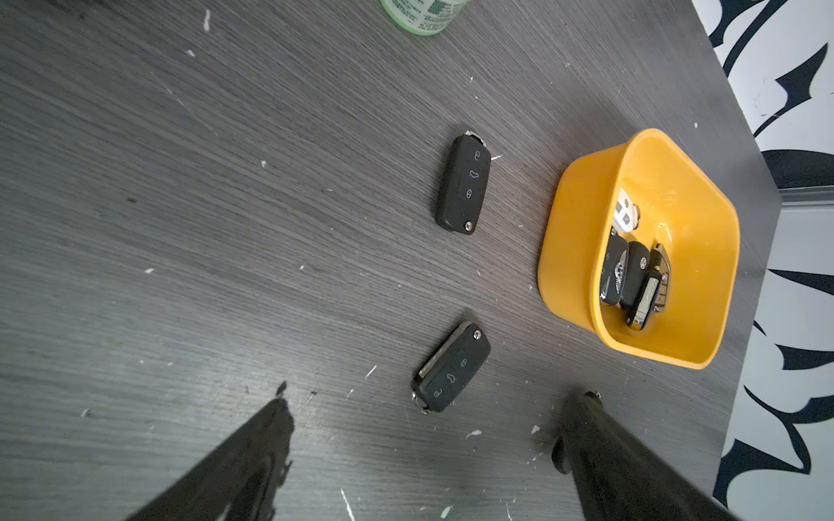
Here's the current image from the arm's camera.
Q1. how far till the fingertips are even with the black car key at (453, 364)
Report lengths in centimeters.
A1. Around 9.0 centimeters to go.

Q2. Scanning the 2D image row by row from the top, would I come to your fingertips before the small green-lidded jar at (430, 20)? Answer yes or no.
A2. No.

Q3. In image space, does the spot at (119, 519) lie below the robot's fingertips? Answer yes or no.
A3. Yes.

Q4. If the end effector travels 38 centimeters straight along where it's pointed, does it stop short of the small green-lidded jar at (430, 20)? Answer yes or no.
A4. no

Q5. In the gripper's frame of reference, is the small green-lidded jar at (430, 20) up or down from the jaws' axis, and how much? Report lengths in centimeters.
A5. Go 12.7 centimeters up.

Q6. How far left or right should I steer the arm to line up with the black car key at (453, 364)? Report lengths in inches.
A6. Close to 0.8 inches to the right.

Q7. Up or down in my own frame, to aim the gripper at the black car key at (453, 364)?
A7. Shift down.

